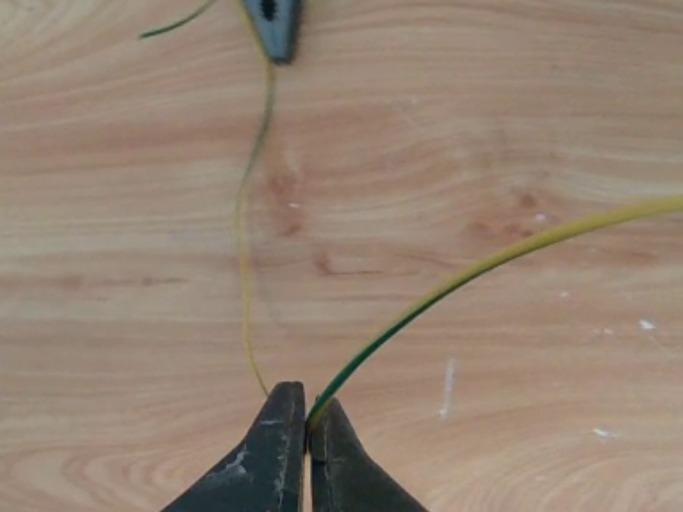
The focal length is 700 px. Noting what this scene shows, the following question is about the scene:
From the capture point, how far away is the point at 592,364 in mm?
244

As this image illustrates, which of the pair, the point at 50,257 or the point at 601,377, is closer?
the point at 601,377

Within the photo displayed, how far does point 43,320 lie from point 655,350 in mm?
247

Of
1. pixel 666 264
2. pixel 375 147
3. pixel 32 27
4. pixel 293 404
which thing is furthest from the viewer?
pixel 32 27

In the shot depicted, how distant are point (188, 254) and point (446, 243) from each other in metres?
0.105

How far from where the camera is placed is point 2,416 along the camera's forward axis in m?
0.304

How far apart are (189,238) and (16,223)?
87mm

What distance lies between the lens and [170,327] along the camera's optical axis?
28.5 cm

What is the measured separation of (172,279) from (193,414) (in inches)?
2.23

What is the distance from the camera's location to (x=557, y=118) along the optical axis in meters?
0.253

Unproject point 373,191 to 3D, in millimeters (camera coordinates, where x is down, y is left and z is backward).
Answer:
(-24, -12, -268)

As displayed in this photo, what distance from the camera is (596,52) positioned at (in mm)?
252

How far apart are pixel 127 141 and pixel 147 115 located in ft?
0.046

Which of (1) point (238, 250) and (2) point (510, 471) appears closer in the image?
(2) point (510, 471)

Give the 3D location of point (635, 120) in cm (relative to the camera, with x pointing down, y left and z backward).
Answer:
(-4.6, -10.0, -24.7)

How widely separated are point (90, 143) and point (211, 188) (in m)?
0.062

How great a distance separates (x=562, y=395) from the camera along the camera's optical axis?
0.245 metres

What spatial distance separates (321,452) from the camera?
104 millimetres

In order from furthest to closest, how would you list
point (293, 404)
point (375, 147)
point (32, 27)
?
point (32, 27) → point (375, 147) → point (293, 404)

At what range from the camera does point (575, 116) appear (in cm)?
25.2

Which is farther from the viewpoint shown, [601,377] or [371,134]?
[371,134]

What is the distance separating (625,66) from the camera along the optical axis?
24.9cm

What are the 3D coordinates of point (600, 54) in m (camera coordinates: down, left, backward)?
(-0.069, -0.089, -0.251)
